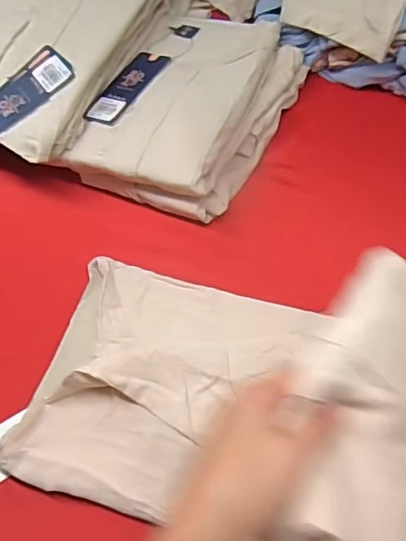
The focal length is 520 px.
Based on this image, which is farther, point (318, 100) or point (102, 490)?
point (318, 100)

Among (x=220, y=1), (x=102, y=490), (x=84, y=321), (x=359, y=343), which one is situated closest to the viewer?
(x=359, y=343)

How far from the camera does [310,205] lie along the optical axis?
0.556m

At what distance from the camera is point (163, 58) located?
609 millimetres

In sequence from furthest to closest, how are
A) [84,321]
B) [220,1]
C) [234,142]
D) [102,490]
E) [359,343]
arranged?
[220,1] > [234,142] > [84,321] > [102,490] > [359,343]

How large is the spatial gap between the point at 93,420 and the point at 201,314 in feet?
0.432

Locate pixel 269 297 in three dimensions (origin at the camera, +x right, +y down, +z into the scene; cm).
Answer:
(7.3, 3.0, 55.9)

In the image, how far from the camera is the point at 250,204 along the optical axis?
559mm

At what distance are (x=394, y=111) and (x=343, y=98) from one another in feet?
0.196

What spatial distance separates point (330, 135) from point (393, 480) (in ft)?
1.271

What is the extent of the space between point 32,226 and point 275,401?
397mm

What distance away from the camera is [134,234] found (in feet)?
1.887

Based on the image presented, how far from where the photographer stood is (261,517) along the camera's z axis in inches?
10.16

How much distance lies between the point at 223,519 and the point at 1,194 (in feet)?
1.584

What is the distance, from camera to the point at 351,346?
305 millimetres

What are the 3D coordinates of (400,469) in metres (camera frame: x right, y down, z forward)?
(0.121, 0.122, 0.310)

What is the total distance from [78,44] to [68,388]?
0.374 meters

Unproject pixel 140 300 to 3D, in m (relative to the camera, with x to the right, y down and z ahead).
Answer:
(-0.060, 0.029, 0.495)

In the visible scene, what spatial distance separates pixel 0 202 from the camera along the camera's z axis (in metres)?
0.604

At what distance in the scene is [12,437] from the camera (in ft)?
1.438

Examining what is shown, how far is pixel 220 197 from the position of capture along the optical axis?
531mm

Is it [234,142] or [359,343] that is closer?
[359,343]

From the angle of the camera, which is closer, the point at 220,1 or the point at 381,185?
the point at 381,185
